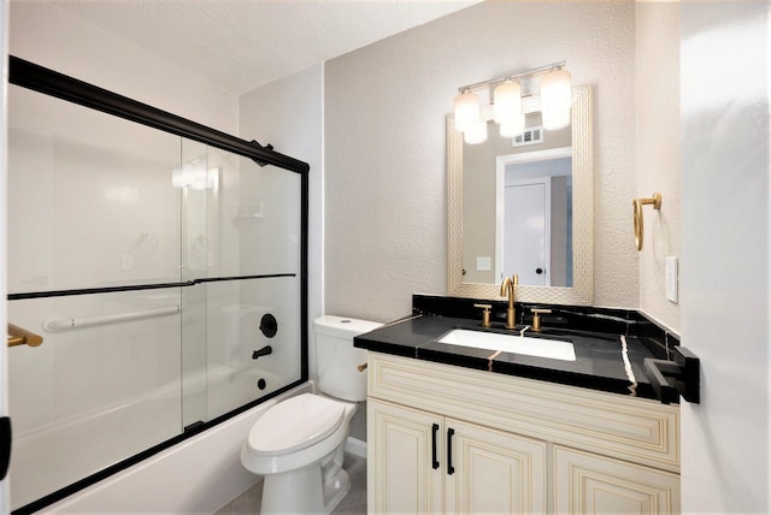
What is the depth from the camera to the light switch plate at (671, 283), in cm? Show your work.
Opposite edges: (671, 256), (671, 303)
Real size across the line of sight ≈ 13.0 cm
Apparent size = 303 - 256 = 47 px
Focal length ≈ 340 px
Depth = focal length · real size / apparent size = 340 · 13.0 / 47 = 94.0 cm
